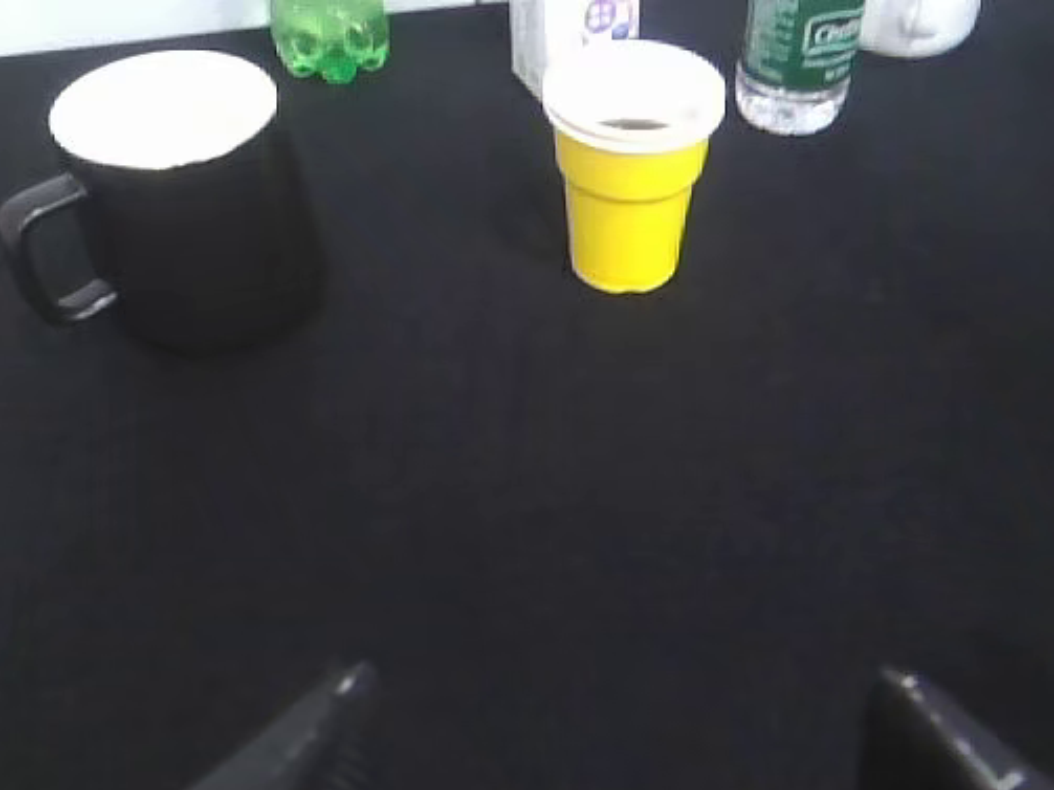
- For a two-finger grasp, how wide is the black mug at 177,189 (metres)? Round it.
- 0.10 m.
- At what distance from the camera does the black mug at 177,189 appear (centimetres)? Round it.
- 37 cm.
